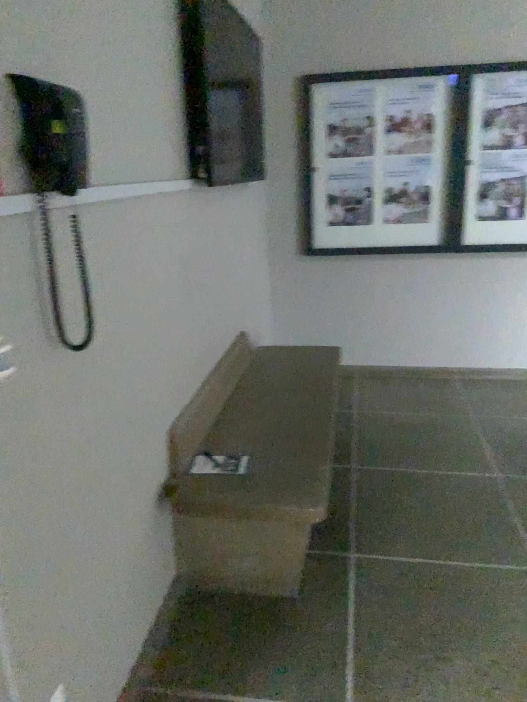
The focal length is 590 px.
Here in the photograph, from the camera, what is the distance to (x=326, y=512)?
2543 millimetres

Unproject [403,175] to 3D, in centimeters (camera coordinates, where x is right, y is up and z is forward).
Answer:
(91, 109, 379)

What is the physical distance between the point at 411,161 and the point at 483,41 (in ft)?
2.56

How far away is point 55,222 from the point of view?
126 centimetres

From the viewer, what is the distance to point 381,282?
4.03 metres

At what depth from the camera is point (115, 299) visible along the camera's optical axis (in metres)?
1.59

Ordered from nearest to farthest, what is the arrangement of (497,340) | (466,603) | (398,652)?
(398,652) → (466,603) → (497,340)

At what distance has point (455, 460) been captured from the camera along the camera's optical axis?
295 centimetres

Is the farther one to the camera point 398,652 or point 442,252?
point 442,252

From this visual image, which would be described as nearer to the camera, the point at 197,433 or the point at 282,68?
the point at 197,433

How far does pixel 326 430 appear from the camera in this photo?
7.64ft

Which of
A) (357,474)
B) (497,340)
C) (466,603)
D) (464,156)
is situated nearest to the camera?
(466,603)

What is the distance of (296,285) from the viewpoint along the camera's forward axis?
4.11 metres

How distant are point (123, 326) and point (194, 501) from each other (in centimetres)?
64

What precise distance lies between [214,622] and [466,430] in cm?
191

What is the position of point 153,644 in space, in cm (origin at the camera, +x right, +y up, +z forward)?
(-35, -96, 186)

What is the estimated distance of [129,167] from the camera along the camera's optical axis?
1.68 meters

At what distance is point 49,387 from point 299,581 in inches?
51.3

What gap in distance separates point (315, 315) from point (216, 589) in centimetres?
240

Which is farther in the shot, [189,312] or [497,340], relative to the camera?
[497,340]

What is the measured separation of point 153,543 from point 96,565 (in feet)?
1.44

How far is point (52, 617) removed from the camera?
1.26 metres

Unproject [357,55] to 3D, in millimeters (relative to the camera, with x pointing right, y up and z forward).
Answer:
(585, 1787, 3623)
